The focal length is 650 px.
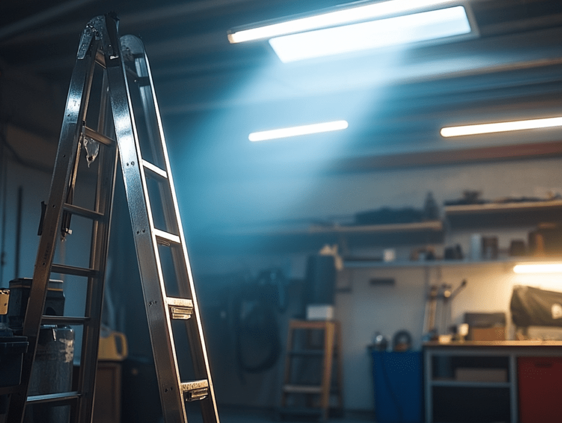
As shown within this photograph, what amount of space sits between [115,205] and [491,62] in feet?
14.3

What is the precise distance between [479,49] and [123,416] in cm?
444

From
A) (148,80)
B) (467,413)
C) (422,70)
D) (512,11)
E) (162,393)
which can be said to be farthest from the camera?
(467,413)

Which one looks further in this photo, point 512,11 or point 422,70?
point 422,70

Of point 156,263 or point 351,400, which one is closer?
point 156,263

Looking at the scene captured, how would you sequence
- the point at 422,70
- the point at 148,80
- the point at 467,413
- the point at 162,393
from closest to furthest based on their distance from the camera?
the point at 162,393
the point at 148,80
the point at 422,70
the point at 467,413

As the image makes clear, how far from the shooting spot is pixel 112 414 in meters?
5.70

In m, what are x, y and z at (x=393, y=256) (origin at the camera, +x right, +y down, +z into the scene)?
(1.25, 0.50, 7.26)

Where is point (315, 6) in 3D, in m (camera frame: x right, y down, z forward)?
(0.25, -1.46, 4.66)

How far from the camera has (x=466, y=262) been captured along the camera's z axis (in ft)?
22.3

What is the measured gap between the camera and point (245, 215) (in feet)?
27.1

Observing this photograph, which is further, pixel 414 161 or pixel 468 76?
pixel 414 161

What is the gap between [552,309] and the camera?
670 cm

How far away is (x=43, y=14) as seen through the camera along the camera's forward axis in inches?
183

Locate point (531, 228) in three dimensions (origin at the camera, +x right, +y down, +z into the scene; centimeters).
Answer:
(270, 18, 706)

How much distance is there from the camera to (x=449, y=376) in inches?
272

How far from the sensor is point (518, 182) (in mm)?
7125

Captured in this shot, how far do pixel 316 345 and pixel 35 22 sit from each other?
15.1 feet

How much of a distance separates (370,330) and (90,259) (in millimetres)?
4928

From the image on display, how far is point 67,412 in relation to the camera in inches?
126

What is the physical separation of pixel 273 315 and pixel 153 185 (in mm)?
2012

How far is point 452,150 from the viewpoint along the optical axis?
729 cm

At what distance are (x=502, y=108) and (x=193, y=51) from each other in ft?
10.2
